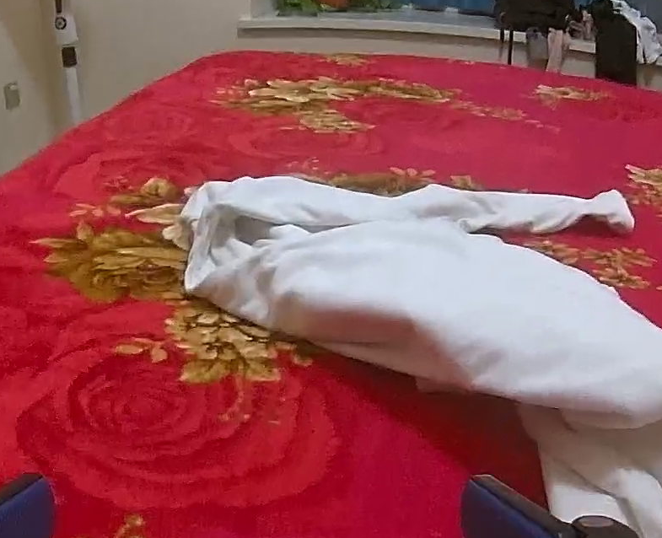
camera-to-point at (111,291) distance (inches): 18.7
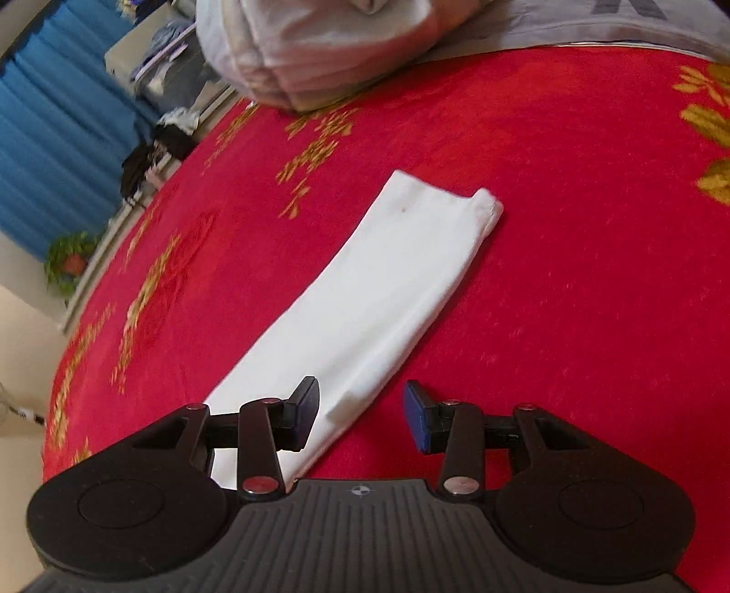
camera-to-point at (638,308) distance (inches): 4.4
